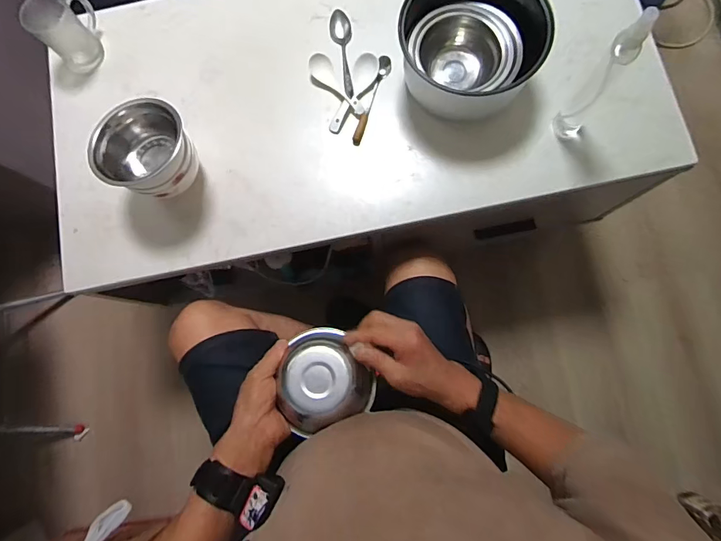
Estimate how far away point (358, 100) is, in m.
0.643
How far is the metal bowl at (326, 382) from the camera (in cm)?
48.8
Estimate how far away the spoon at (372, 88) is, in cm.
65.6
